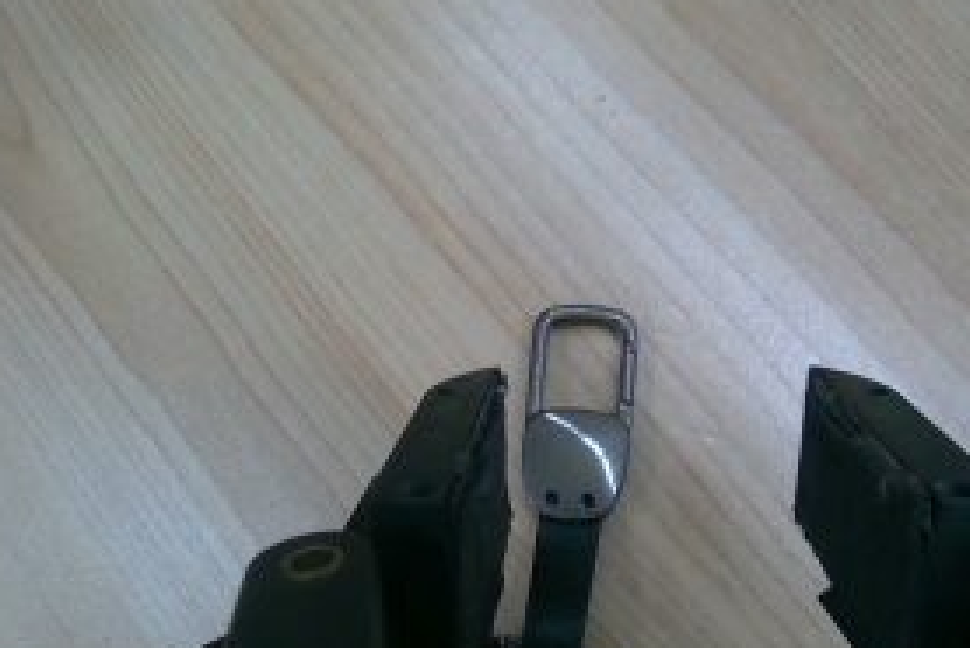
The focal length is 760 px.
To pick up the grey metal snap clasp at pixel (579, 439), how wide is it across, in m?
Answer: Around 0.021 m, I'd say.
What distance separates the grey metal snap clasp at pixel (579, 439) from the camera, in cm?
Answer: Maybe 14.5 cm.
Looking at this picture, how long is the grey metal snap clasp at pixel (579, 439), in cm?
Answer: around 4.2 cm
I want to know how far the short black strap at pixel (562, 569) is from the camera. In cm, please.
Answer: 13.9 cm or so.
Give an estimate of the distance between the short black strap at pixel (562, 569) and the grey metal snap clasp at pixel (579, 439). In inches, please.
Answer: 1.0 in
